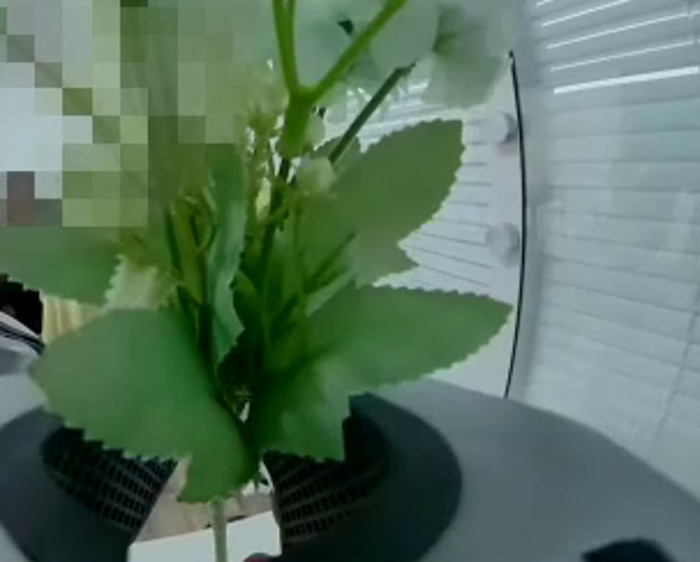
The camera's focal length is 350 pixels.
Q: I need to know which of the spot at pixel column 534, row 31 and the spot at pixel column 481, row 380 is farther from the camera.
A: the spot at pixel column 481, row 380
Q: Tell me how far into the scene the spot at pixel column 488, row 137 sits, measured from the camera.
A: about 34.0cm
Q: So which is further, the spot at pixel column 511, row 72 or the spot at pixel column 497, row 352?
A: the spot at pixel column 497, row 352
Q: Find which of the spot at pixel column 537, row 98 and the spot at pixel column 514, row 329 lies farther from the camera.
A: the spot at pixel column 514, row 329
